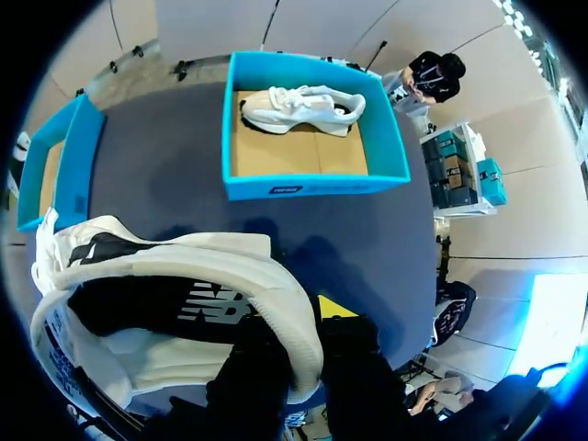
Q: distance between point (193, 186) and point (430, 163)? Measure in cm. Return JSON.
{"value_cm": 190.1}
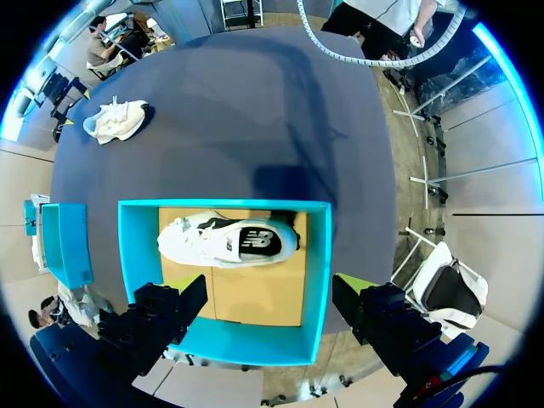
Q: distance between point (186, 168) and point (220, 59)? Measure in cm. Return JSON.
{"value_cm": 37.2}
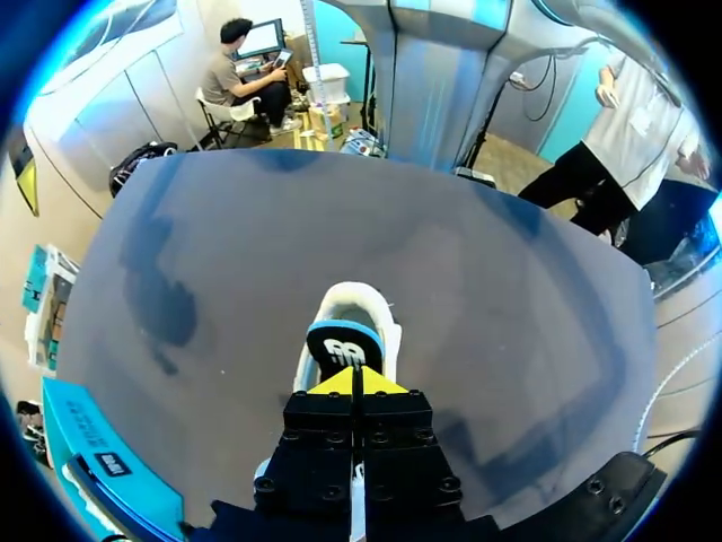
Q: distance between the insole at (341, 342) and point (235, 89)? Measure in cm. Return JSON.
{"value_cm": 180.0}
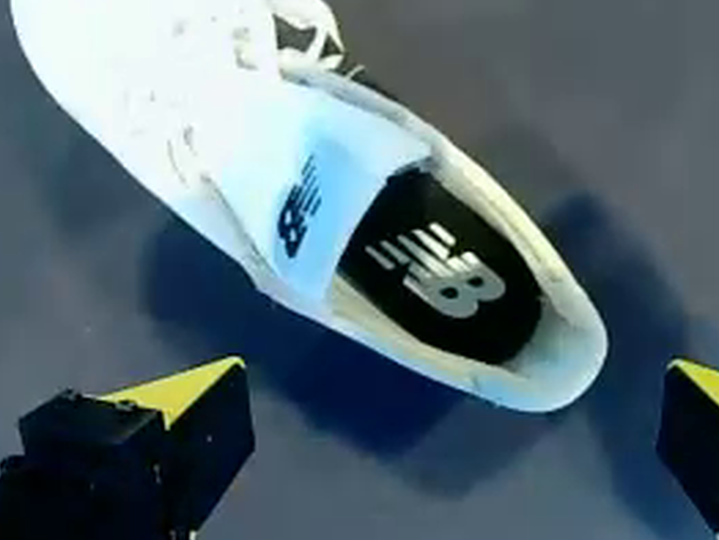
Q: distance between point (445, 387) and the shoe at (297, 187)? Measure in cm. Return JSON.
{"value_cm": 19.1}
